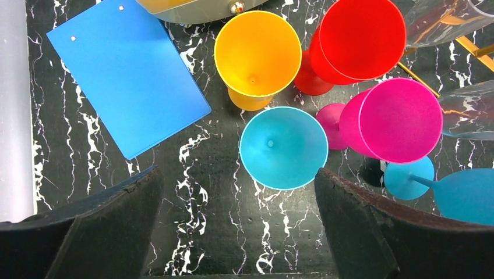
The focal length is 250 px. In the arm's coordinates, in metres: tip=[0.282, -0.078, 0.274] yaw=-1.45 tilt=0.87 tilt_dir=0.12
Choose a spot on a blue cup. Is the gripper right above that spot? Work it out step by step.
Blue cup: pixel (283, 139)
Going straight down, the gripper lands at: (239, 159)
Gap right in the image ≈ 0.059 m
Gap up in the image ≈ 0.019 m
Image right, in the arm's axes = (cos(yaw), sin(yaw)) = (cos(-1.45), sin(-1.45)) = (0.121, -0.993)
Image up, in the arm's axes = (-sin(yaw), cos(yaw)) = (0.993, 0.121)
Move = gap right · image right + gap up · image up = 0.059 · (0.121, -0.993) + 0.019 · (0.993, 0.121) = (0.026, -0.056) m
Goal = tip + move = (0.282, -0.078) + (0.026, -0.056) = (0.308, -0.134) m
Length of the move = √(0.026² + (-0.056)²) = 0.062 m
Lined up (within 0.02 m)? 0.062 ≥ 0.02, so no
